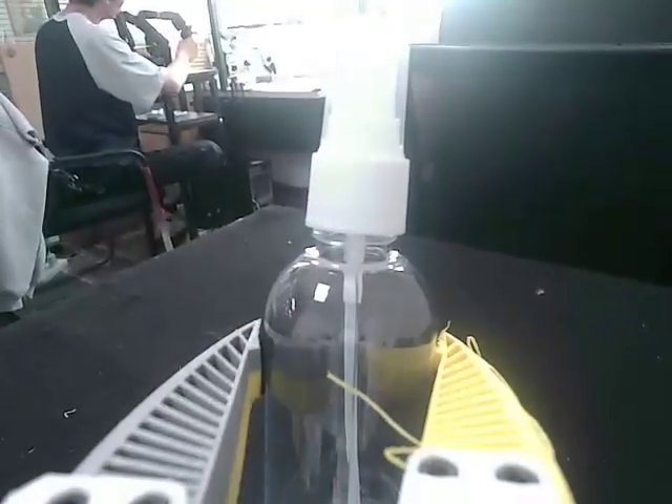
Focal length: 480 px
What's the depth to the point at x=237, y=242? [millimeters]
Roughly 470 mm from the viewpoint.
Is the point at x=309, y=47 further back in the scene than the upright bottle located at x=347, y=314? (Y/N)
Y
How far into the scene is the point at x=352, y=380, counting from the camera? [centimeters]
Around 10.5 cm.
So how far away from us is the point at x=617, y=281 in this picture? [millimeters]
376 mm or so.
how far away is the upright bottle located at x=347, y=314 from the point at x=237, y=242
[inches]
Approximately 14.8 in.
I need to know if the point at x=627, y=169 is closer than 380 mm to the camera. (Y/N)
N
